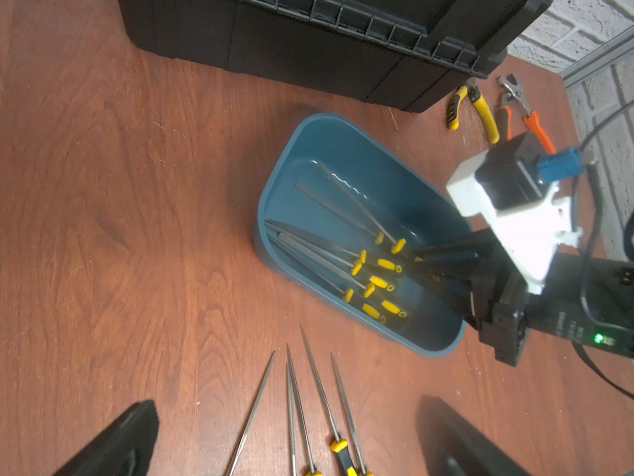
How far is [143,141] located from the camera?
26.4 cm

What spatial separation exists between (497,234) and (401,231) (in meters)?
0.17

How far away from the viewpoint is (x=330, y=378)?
0.30m

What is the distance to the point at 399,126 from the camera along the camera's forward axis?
0.42m

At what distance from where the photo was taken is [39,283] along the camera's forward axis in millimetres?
207

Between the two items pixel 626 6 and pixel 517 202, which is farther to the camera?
pixel 626 6

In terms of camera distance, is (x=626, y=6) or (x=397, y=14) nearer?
(x=397, y=14)

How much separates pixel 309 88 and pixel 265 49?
8.6 centimetres

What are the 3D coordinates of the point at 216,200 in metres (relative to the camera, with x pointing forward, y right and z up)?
(0.284, -0.105, 0.036)

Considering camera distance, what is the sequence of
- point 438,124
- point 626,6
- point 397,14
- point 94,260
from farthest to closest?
point 626,6 → point 438,124 → point 397,14 → point 94,260

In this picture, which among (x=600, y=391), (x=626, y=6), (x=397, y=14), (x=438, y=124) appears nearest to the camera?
(x=397, y=14)

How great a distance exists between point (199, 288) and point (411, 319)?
246mm

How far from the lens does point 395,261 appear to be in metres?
0.37

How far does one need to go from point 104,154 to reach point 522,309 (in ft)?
1.23

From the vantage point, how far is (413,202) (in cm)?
35.8

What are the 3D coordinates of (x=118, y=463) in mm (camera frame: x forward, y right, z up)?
(61, -47, -50)

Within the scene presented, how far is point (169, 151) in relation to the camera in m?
0.27

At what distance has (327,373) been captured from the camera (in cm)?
30.0

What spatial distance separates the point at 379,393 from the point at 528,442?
0.851 ft

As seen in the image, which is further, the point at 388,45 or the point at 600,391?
the point at 600,391

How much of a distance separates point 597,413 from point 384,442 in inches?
16.48

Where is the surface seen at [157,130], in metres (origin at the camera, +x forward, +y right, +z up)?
(0.272, -0.161, 0.102)

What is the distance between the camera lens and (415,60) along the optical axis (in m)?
0.33
